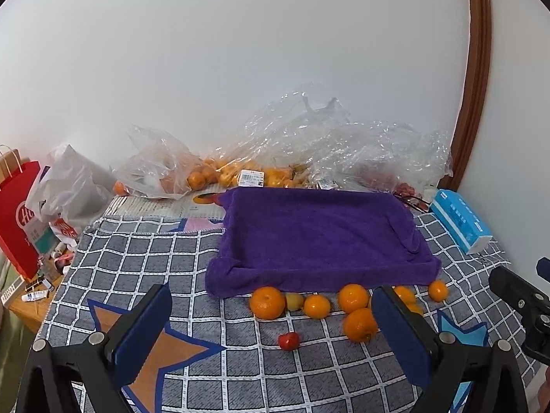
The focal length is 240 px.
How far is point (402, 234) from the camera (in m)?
0.396
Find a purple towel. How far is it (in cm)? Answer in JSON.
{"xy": [294, 240], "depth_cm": 39.0}
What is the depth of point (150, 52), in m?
0.392
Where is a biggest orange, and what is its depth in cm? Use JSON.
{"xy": [266, 303], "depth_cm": 26.6}
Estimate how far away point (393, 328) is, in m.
0.082
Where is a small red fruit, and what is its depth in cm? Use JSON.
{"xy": [290, 340], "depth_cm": 23.7}
